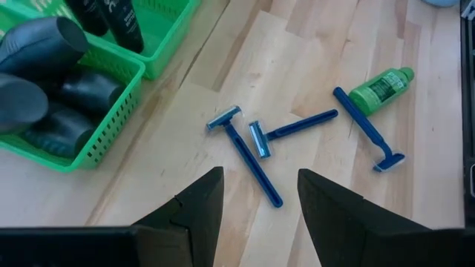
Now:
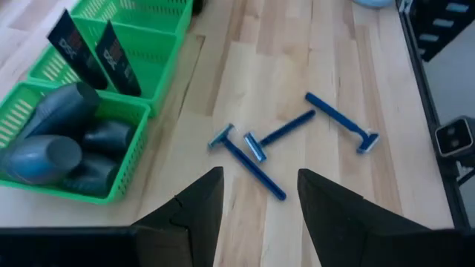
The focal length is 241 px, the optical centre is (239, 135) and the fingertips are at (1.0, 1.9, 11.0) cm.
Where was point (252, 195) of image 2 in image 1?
[245, 194]
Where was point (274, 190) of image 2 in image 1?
[270, 193]
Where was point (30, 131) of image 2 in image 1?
out of view
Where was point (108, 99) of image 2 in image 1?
[100, 47]
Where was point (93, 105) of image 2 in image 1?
[77, 50]
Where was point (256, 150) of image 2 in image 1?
[260, 144]
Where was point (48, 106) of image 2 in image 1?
[17, 39]
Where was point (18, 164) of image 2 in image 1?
out of view
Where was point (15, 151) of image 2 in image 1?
out of view
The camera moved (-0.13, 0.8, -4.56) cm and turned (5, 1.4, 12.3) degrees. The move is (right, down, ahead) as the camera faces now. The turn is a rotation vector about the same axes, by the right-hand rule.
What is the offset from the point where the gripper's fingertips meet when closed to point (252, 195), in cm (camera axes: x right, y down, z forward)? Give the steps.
Match in image 1: (245, 194)
Lens distortion: small
With the camera's turn undone = (245, 194) rotated by (-5, -1.4, -12.3) degrees = (254, 215)
Shift in y = 215 - 195 = 20 px
Pixels from centre = 215 - 135 = 80 px
Depth = (focal length * move down - pixels from centre * move ahead) / shift = (241 * 0.8 - 80 * (-4.56)) / 20 = (192.8 - (-364.8)) / 20 = 557.6 / 20 = 27.9 cm
Right of the camera = (x - centre x) * depth / focal length = (252 - 239) * 27.9 / 241 = 1.5 cm
Down from the camera = (y - centre y) * depth / focal length = (195 - 135) * 27.9 / 241 = 6.9 cm
Offset = (right, down, depth) - fingertips = (1.5, 6.9, 27.9) - (1.0, 1.9, 11.0) = (0.5, 5.0, 16.9) cm
Would the fingertips close on that exact spot? no
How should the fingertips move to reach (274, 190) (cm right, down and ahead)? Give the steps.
Match in image 1: (270, 193)
Lens distortion: small
With the camera's turn undone = (270, 193) rotated by (-5, -1.4, -12.3) degrees = (279, 208)
Shift in y = 208 - 190 = 18 px
Pixels from centre = 208 - 135 = 73 px
Depth = (focal length * move down - pixels from centre * move ahead) / shift = (241 * 0.8 - 73 * (-4.56)) / 18 = (192.8 - (-332.88)) / 18 = 525.68 / 18 = 29.2 cm
Right of the camera = (x - centre x) * depth / focal length = (274 - 239) * 29.2 / 241 = 4.2 cm
Down from the camera = (y - centre y) * depth / focal length = (190 - 135) * 29.2 / 241 = 6.7 cm
Offset = (right, down, depth) - fingertips = (4.2, 6.7, 29.2) - (1.0, 1.9, 11.0) = (3.2, 4.8, 18.2) cm
Would the fingertips close on that exact spot? no
